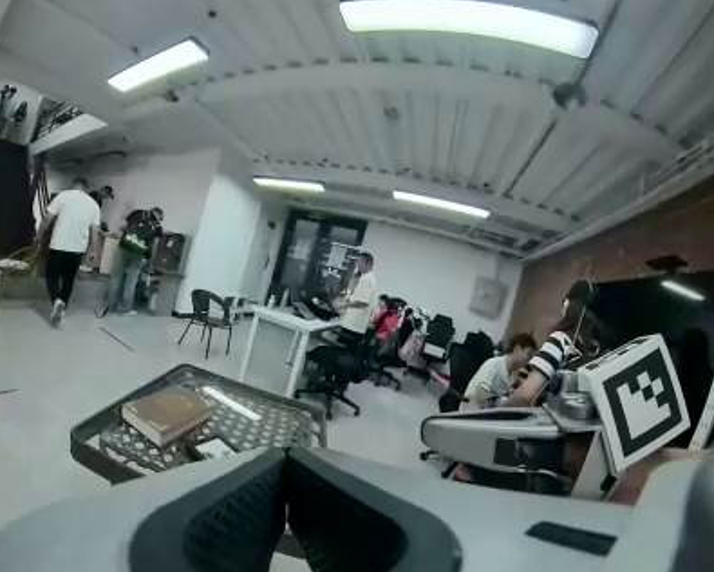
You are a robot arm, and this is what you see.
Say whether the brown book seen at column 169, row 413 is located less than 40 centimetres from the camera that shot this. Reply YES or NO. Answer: NO
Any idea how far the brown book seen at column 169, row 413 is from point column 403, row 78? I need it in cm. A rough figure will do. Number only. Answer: 243
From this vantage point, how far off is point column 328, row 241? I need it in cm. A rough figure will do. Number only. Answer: 518
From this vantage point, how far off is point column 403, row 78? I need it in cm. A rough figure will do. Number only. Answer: 184
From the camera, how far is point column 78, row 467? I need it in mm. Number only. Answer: 644
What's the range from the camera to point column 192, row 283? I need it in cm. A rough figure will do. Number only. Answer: 361
